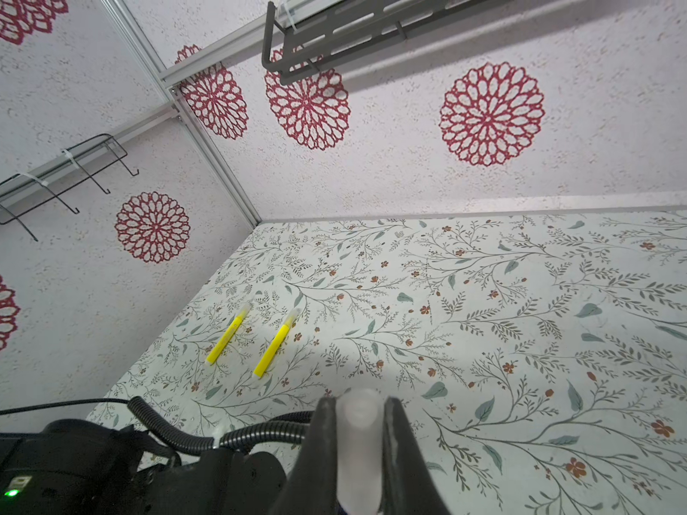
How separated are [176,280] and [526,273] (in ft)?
2.754

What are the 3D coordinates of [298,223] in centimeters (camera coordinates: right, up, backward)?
(-12.7, 9.4, -84.6)

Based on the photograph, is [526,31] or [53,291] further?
[53,291]

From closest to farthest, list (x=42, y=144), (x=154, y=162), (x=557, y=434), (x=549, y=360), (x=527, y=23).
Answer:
(x=557, y=434) → (x=549, y=360) → (x=527, y=23) → (x=42, y=144) → (x=154, y=162)

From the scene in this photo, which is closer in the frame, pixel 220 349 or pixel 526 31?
pixel 526 31

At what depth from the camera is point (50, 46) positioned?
0.606 meters

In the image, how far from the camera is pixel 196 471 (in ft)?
0.565

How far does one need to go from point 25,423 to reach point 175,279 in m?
0.363

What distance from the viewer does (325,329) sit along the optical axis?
525mm

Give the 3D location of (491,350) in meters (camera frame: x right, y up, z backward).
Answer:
(0.202, -0.118, -0.382)

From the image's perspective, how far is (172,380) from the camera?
59.2 cm

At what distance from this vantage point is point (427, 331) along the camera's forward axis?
0.441 m

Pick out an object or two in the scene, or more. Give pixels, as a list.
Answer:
- clear pen cap [360, 449]

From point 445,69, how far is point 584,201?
0.335 m

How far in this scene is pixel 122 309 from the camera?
727 mm

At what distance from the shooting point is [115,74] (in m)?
0.690

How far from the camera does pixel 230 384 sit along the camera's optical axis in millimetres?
523

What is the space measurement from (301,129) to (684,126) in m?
0.674
